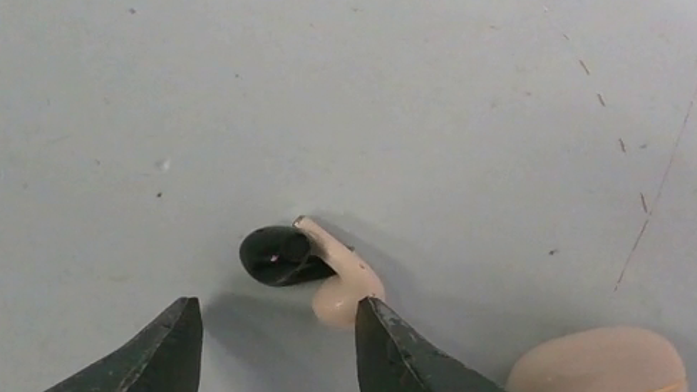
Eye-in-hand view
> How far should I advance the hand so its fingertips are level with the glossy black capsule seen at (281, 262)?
1.0 centimeters or so.
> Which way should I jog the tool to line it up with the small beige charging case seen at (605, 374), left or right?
Right, as far as I can tell.
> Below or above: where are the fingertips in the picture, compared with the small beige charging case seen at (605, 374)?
The fingertips appear above the small beige charging case seen at (605, 374) in the picture.
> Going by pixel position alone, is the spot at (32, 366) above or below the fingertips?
In the photo, the spot at (32, 366) is below the fingertips.
